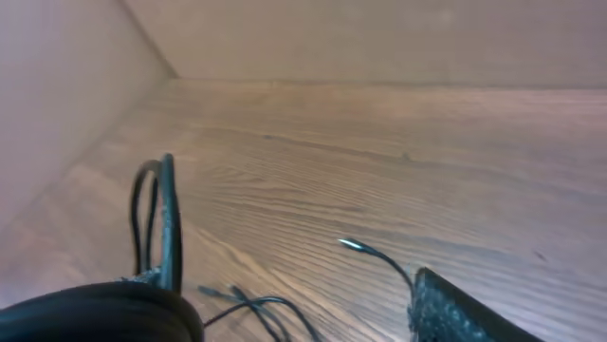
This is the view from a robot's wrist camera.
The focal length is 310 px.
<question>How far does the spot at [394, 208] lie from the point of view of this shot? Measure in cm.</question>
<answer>38.0 cm</answer>
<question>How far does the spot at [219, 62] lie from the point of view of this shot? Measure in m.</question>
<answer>0.797 m</answer>
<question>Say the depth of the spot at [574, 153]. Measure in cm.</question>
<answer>33.7 cm</answer>
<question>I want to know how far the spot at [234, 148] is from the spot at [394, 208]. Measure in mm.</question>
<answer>341 mm</answer>
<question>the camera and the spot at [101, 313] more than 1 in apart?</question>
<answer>Yep</answer>
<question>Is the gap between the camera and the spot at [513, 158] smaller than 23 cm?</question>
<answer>Nope</answer>
